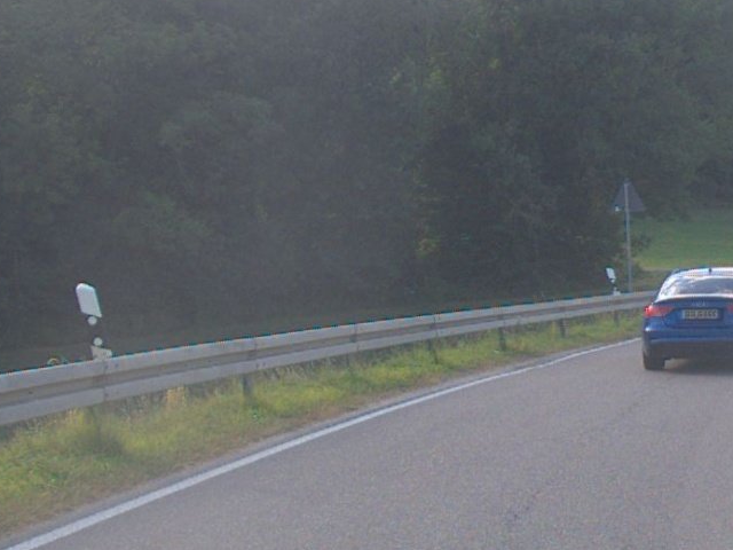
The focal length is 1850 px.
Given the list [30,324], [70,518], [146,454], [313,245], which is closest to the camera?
[70,518]

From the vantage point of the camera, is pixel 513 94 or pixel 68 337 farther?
pixel 513 94

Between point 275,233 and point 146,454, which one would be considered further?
point 275,233

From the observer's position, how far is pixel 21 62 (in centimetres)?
7178

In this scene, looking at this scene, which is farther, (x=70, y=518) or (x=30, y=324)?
(x=30, y=324)

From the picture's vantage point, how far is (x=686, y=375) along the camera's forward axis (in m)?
24.4

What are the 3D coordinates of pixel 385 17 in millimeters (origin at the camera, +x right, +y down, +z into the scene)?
(744, -9676, 73697)

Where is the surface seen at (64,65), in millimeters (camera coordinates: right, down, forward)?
(-10956, -7342, 70477)

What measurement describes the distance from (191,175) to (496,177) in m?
13.1

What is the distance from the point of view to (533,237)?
260 ft

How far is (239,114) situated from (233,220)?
491 cm

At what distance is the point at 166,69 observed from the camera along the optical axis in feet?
245

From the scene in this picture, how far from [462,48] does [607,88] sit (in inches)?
252

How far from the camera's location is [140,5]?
248 ft

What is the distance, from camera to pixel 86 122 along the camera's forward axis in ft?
250

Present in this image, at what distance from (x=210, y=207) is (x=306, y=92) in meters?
5.71

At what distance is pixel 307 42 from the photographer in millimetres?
74868

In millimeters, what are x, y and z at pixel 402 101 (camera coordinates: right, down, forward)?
(1482, -6661, 74843)

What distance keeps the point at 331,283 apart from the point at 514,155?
33.4 ft

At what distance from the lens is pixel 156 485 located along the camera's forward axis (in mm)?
13210

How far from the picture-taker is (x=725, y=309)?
931 inches

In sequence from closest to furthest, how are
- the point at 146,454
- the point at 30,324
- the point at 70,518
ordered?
the point at 70,518 → the point at 146,454 → the point at 30,324

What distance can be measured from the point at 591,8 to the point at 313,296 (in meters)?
16.9
